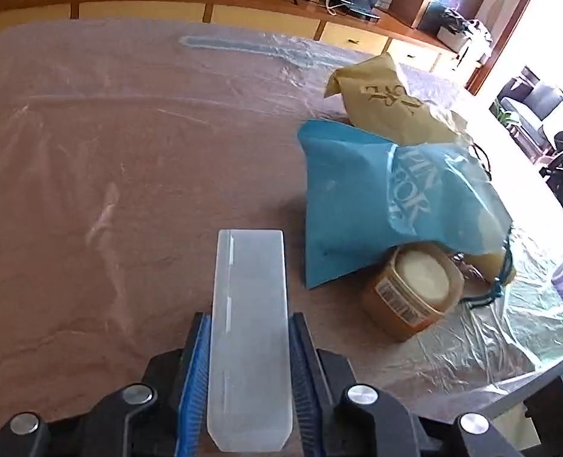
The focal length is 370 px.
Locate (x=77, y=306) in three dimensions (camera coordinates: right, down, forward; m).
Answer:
(-0.092, 0.035, 0.148)

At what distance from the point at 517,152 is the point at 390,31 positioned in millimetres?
1707

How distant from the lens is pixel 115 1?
1.189m

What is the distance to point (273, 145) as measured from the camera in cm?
26.7

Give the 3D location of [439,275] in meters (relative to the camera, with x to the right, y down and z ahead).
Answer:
(0.087, 0.025, 0.191)

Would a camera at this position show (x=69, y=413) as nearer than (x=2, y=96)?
Yes

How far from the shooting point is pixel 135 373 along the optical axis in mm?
139

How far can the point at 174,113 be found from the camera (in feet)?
0.850

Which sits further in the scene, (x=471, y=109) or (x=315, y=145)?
(x=471, y=109)

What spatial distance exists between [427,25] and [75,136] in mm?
2598

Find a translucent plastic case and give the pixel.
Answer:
[250,334]

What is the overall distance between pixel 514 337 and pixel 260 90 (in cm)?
28.9

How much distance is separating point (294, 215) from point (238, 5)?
1.551 m

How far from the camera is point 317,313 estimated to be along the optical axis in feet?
0.619

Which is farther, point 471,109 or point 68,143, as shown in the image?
point 471,109

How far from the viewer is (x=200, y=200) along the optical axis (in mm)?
213

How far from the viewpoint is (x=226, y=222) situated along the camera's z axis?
208 mm

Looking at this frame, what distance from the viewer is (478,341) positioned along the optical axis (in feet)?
0.695
